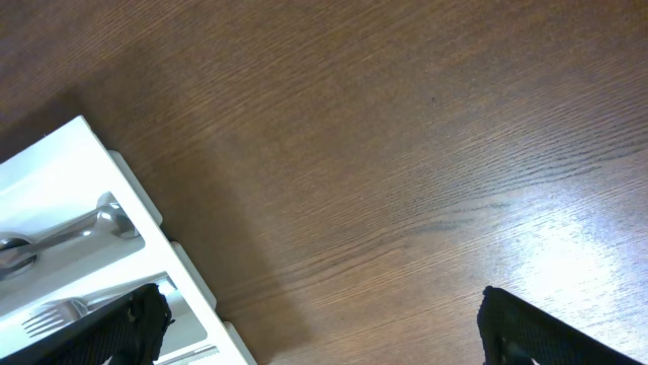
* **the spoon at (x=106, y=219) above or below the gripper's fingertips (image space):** Above.
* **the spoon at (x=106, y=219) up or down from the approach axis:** Down.
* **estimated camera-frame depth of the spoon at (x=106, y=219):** 34.5 cm.
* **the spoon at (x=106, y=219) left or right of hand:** Left.
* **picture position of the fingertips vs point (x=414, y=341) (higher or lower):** Higher.
